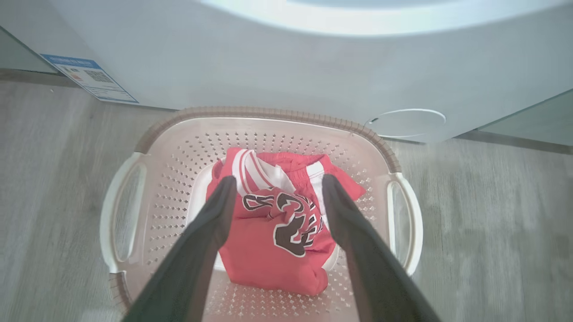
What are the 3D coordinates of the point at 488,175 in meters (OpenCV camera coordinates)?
(0.437, 0.010, 0.460)

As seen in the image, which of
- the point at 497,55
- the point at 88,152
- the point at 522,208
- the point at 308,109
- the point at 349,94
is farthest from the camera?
the point at 522,208

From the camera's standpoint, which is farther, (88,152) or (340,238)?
(88,152)

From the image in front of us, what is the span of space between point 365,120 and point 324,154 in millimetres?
89

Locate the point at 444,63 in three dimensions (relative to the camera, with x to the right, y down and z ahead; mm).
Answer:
(151, -103, 205)

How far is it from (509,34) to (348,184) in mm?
213

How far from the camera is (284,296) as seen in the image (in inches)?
11.20

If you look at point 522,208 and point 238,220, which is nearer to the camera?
point 238,220

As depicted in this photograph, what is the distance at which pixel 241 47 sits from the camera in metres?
0.210

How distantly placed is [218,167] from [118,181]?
0.488 feet

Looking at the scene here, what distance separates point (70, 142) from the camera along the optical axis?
0.370m

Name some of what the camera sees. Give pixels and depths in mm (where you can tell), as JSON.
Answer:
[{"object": "basket", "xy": [268, 112], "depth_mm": 256}, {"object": "clothes", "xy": [268, 250]}, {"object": "small round hatch", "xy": [404, 123], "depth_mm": 339}]

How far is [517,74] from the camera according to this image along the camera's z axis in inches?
8.15

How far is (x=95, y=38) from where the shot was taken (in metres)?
0.213

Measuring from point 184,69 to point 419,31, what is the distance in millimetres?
242

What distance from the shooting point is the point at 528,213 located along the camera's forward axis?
1.480ft

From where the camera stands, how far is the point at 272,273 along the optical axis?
0.258 metres

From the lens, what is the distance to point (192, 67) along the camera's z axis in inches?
9.71
